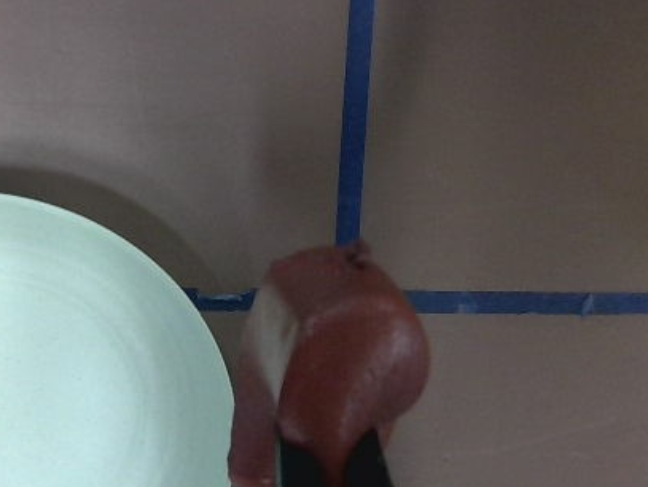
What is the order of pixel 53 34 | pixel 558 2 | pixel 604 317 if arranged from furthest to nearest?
1. pixel 604 317
2. pixel 558 2
3. pixel 53 34

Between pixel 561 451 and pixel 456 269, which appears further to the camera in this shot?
pixel 561 451

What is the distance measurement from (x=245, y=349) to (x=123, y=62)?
15.0 cm

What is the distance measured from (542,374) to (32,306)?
8.87 inches

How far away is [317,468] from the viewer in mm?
139

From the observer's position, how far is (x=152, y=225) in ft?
0.991

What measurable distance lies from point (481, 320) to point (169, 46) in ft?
0.585

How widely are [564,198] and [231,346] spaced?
0.157m

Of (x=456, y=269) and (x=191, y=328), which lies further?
(x=456, y=269)

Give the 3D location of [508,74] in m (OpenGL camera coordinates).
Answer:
(0.076, 0.070, -0.308)

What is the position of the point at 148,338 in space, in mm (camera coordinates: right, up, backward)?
(-73, -39, -305)

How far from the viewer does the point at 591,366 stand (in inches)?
13.69

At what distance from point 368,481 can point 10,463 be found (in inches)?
9.28

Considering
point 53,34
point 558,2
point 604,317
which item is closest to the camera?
point 53,34

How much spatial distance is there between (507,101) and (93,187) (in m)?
0.175

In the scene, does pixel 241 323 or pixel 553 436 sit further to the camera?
pixel 553 436

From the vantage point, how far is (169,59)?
287 mm

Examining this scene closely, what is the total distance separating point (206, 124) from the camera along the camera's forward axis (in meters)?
0.295

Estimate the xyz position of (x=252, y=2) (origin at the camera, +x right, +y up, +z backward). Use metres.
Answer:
(-0.028, 0.095, -0.286)

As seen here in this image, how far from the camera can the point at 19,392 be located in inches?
12.08

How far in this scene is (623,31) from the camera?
1.017 feet

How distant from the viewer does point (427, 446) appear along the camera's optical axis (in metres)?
0.347

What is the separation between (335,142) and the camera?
30.5 centimetres
